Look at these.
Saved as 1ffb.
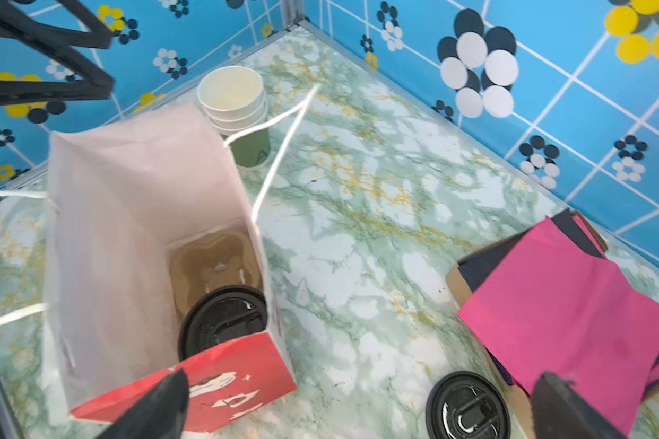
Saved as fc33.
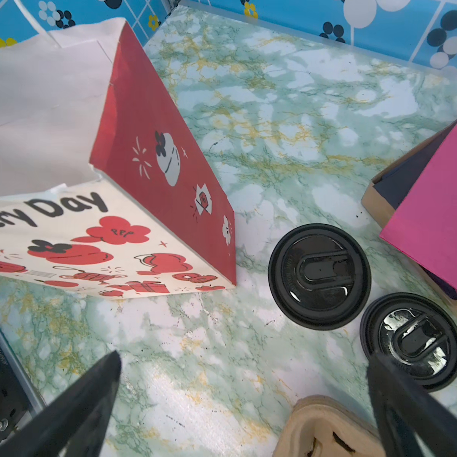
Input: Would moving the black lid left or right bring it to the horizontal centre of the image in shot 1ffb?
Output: left
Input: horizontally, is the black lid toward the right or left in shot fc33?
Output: right
